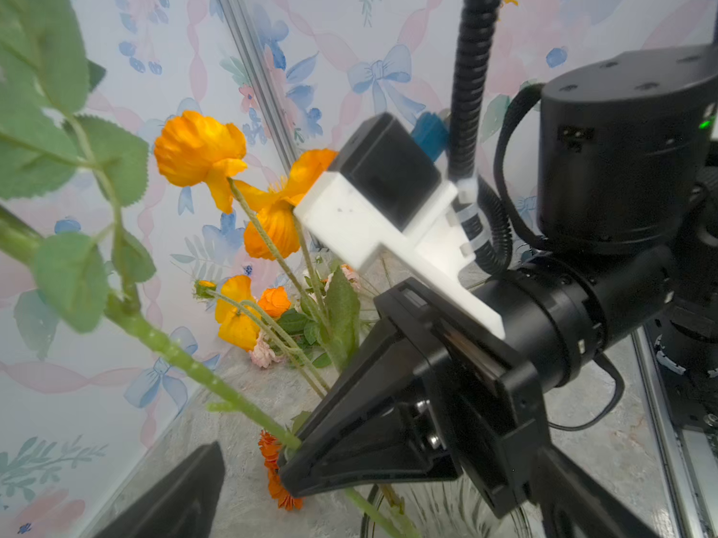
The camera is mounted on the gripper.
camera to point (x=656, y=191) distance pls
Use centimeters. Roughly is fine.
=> 11 cm.
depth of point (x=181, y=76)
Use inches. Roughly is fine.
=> 24 in.
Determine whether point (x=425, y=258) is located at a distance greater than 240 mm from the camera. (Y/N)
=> N.
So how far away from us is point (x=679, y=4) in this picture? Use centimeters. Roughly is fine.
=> 44 cm.
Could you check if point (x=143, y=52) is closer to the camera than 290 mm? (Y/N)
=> N.
